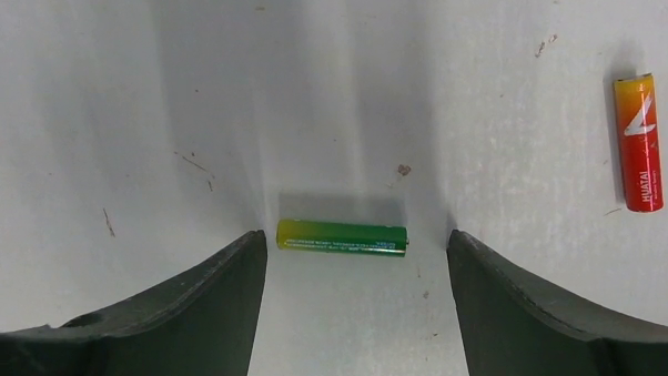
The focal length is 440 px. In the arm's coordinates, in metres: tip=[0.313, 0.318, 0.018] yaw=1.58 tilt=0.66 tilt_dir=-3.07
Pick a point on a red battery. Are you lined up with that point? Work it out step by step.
Red battery: pixel (635, 93)
Going straight down, the gripper lands at: (356, 242)
Gap right in the image ≈ 0.084 m
Gap up in the image ≈ 0.050 m
Image right, in the arm's axes = (cos(yaw), sin(yaw)) = (cos(1.58), sin(1.58)) = (-0.009, 1.000)
Image up, in the arm's axes = (-sin(yaw), cos(yaw)) = (-1.000, -0.009)
Move = gap right × image right + gap up × image up = 0.084 × (-0.009, 1.000) + 0.050 × (-1.000, -0.009) = (-0.051, 0.084) m
New position = tip + move = (0.313, 0.318) + (-0.051, 0.084) = (0.262, 0.402) m
Distance to move = √((-0.051)² + 0.084²) = 0.098 m
Lined up (within 0.02 m)? 0.098 ≥ 0.02, so no
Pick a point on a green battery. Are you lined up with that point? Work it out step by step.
Green battery: pixel (312, 235)
Going straight down, the gripper lands at: (356, 242)
Gap right in the image ≈ -0.015 m
Gap up in the image ≈ 0.004 m
Image right, in the arm's axes = (cos(yaw), sin(yaw)) = (cos(1.58), sin(1.58)) = (-0.009, 1.000)
Image up, in the arm's axes = (-sin(yaw), cos(yaw)) = (-1.000, -0.009)
Move = gap right × image right + gap up × image up = -0.015 × (-0.009, 1.000) + 0.004 × (-1.000, -0.009) = (-0.004, -0.015) m
New position = tip + move = (0.313, 0.318) + (-0.004, -0.015) = (0.309, 0.303) m
Distance to move = √((-0.004)² + (-0.015)²) = 0.016 m
Lined up (within 0.02 m)? 0.016 < 0.02, so yes
